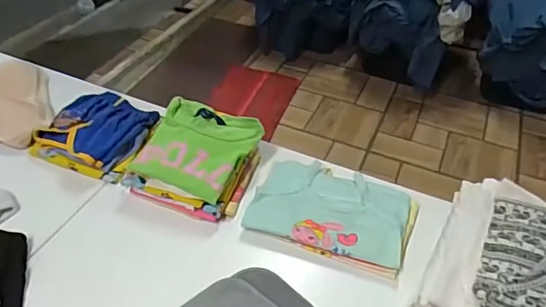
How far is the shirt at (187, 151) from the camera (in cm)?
78.5
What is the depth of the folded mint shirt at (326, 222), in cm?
75.5
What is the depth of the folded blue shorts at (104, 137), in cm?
87.0
